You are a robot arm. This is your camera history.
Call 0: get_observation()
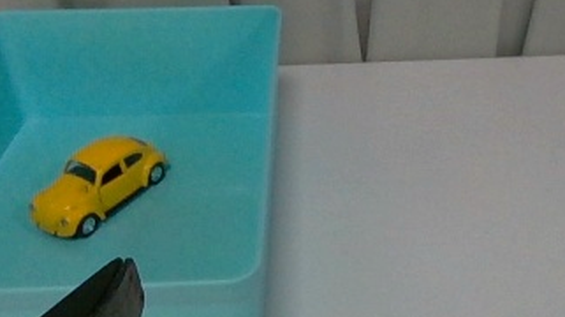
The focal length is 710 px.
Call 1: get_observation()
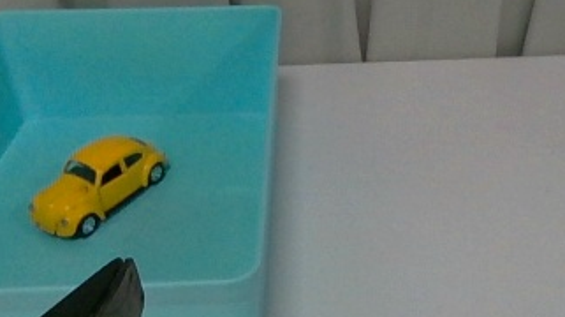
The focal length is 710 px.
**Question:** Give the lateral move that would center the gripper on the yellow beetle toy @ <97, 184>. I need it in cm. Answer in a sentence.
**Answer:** It comes to 17.1 centimetres to the left.

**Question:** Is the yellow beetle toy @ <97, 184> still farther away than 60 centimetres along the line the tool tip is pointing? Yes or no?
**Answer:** no

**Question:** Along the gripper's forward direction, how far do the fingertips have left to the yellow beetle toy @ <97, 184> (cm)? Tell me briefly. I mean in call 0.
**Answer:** Estimated 29.3 centimetres.

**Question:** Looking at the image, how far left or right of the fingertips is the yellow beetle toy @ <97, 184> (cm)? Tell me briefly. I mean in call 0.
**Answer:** 17.0 centimetres to the left, roughly.

